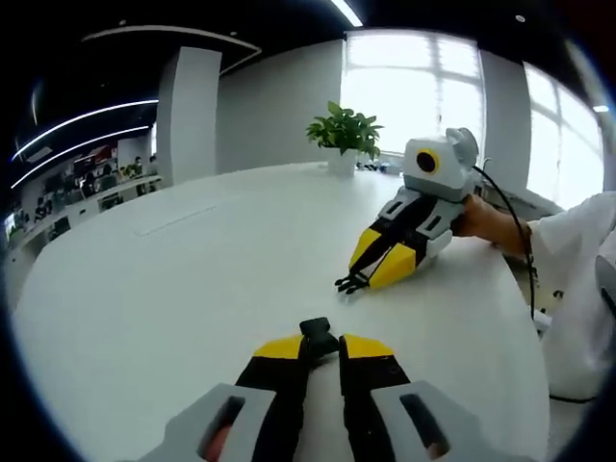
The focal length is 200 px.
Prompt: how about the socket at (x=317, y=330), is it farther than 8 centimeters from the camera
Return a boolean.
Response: true

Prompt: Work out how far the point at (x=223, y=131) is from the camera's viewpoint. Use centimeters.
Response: 319.6

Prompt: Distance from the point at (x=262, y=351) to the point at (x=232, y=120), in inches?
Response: 157.2

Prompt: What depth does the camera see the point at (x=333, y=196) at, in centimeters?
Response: 50.5

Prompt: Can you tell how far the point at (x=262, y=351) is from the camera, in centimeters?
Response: 8.3

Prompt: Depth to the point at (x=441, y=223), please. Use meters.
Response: 0.182

